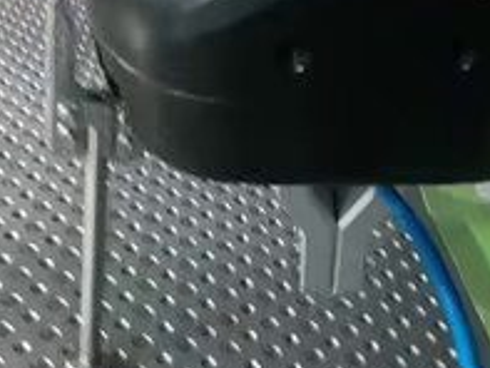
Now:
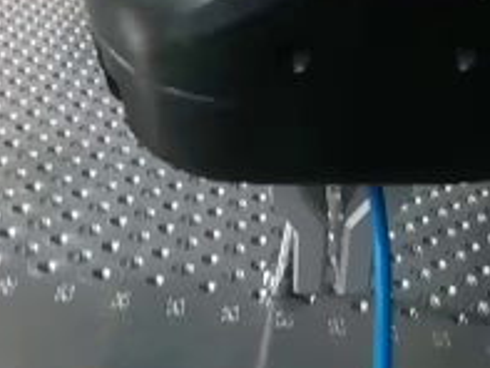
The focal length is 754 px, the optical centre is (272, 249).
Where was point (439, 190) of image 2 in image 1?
[271, 245]
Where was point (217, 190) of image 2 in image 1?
[45, 260]
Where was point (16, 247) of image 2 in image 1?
out of view
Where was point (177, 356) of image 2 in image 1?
out of view
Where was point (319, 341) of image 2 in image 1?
out of view
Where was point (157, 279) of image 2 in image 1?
out of view
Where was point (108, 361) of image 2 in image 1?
out of view
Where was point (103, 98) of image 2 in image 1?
out of view
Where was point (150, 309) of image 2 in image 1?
out of view
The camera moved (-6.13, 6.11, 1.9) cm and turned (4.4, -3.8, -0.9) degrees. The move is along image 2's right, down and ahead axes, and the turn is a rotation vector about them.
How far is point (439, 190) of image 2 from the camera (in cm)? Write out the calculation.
Match in image 1: (271, 245)
Lens distortion: small
Without the rotation = (271, 245) rotated by (-4.4, 3.8, 0.9) degrees = (321, 303)
Shift in x = 321 - 439 = -118 px
Pixels from centre = 321 - 272 = 49 px
Depth = (focal length * move right - pixels from centre * move ahead) / shift = (754 * (-6.13) - 49 * 1.9) / (-118) = (-4622.02 - 93.1) / (-118) = -4715.12 / (-118) = 40.0 cm
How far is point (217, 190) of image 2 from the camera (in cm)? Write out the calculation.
Match in image 1: (45, 260)
Lens distortion: small
Without the rotation = (45, 260) rotated by (-4.4, 3.8, 0.9) degrees = (97, 314)
Shift in y = 314 - 190 = 124 px
Pixels from centre = 314 - 249 = 65 px
Depth = (focal length * move down - pixels from centre * move ahead) / shift = (754 * 6.11 - 65 * 1.9) / 124 = (4606.94 - 123.5) / 124 = 4483.44 / 124 = 36.2 cm
